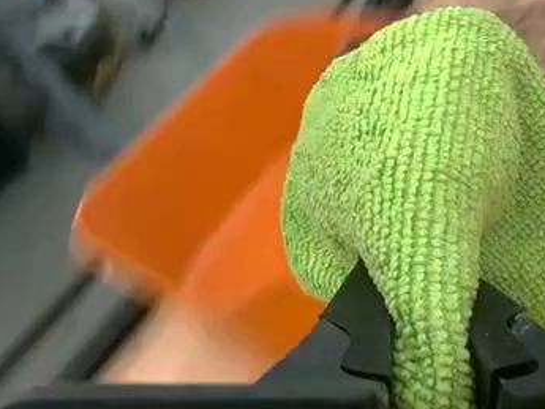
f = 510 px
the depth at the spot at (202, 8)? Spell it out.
Two hundred seventy-nine centimetres.
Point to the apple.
Not found.
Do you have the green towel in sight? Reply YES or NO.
YES.
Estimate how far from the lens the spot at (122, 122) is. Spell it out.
Two hundred thirty-three centimetres.
